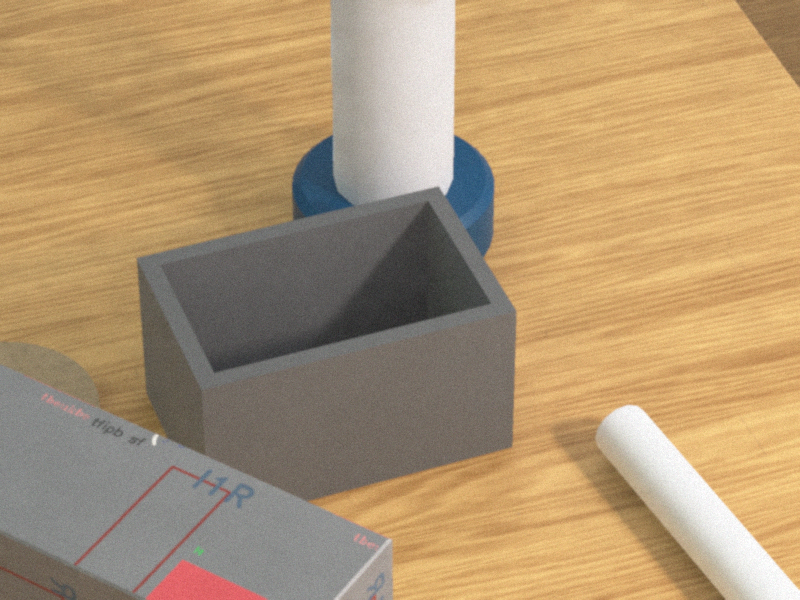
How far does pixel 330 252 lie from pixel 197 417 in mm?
112

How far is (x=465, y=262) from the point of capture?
1333mm

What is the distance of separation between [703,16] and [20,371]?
42.6cm

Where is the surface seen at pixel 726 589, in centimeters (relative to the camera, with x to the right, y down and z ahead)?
(13.3, 11.8, 127.3)

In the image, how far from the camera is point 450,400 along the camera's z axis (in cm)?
132.7

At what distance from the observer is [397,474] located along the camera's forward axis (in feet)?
4.408

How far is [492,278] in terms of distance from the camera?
132.4 cm

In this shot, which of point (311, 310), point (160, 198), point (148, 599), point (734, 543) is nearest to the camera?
point (148, 599)

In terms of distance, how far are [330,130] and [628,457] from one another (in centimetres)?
28.6

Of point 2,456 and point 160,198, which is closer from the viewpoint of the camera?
point 2,456

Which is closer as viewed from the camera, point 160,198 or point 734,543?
point 734,543

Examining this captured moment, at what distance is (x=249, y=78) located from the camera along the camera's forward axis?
5.129 feet

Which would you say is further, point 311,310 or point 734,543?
point 311,310

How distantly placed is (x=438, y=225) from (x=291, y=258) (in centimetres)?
6.5

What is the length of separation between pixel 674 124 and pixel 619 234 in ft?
0.297

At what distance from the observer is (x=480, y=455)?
4.445 feet

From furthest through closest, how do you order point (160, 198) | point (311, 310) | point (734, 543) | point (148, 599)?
1. point (160, 198)
2. point (311, 310)
3. point (734, 543)
4. point (148, 599)

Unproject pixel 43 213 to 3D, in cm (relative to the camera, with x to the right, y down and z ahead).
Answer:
(-16.9, -4.1, 148.2)

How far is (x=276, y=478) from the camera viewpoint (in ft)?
4.325

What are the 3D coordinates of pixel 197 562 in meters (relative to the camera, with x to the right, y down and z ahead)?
(-0.058, 0.076, 0.902)

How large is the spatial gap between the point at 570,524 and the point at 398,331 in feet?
0.368

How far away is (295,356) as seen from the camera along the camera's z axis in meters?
1.287

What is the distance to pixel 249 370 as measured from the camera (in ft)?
4.200
